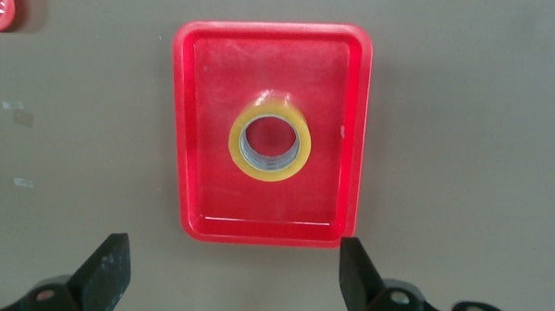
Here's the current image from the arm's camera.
How far is the tape near x=264, y=168 from where the fingertips are? No need to be exact. Tell me briefly.
The distance from the fingertips to the tape near x=264, y=168 is 34 cm.

